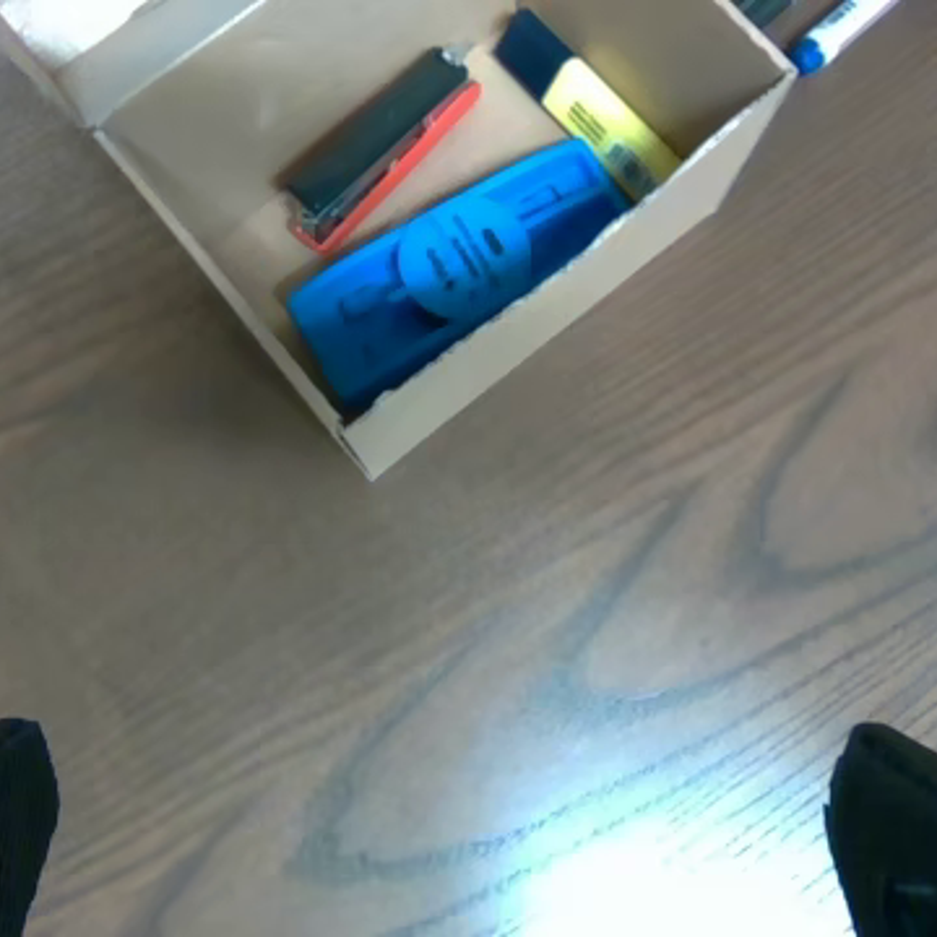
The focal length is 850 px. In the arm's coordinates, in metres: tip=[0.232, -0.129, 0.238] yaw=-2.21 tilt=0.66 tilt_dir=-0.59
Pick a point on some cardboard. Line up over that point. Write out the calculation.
Cardboard: at (209, 87)
Going straight down, the gripper lands at: (451, 679)
Offset right in the picture ≈ -0.086 m
Offset up in the picture ≈ 0.208 m
Picture right, in the arm's axes = (cos(yaw), sin(yaw)) = (cos(-2.21), sin(-2.21)) = (-0.597, -0.803)
Picture up, in the arm's axes = (-sin(yaw), cos(yaw)) = (0.803, -0.597)
Move = offset right · picture right + offset up · picture up = -0.086 · (-0.597, -0.803) + 0.208 · (0.803, -0.597) = (0.218, -0.055) m
New position = tip + move = (0.232, -0.129) + (0.218, -0.055) = (0.450, -0.184) m
Length of the move = √(0.218² + (-0.055)²) = 0.225 m
Already lined up (within 0.02 m)? 0.225 ≥ 0.02, so no
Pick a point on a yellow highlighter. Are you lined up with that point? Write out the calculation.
Yellow highlighter: at (558, 76)
Going straight down, the gripper lands at: (451, 679)
Offset right in the picture ≈ 0.045 m
Offset up in the picture ≈ 0.253 m
Picture right, in the arm's axes = (cos(yaw), sin(yaw)) = (cos(-2.21), sin(-2.21)) = (-0.597, -0.803)
Picture up, in the arm's axes = (-sin(yaw), cos(yaw)) = (0.803, -0.597)
Move = offset right · picture right + offset up · picture up = 0.045 · (-0.597, -0.803) + 0.253 · (0.803, -0.597) = (0.176, -0.187) m
New position = tip + move = (0.232, -0.129) + (0.176, -0.187) = (0.408, -0.316) m
Length of the move = √(0.176² + (-0.187)²) = 0.257 m
Lined up (within 0.02 m)? 0.257 ≥ 0.02, so no
